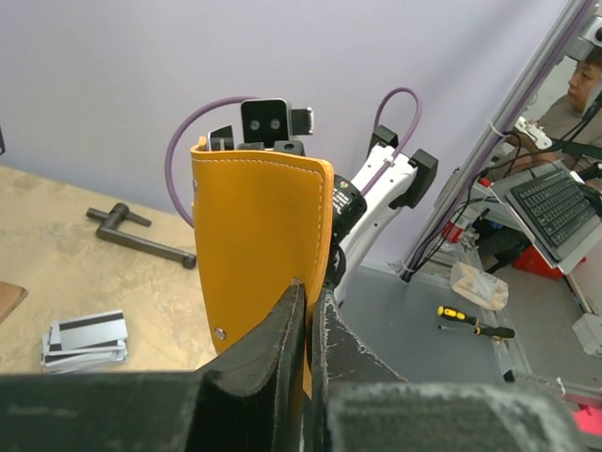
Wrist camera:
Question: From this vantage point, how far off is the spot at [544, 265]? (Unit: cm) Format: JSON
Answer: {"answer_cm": 264.1}

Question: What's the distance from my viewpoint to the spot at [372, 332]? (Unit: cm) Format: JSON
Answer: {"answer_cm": 82.7}

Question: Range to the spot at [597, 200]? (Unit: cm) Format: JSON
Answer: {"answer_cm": 86.4}

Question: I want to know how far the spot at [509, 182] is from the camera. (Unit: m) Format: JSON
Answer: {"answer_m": 0.714}

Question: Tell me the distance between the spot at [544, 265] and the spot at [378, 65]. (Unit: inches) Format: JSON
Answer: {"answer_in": 99.5}

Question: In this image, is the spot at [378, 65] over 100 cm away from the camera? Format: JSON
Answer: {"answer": false}

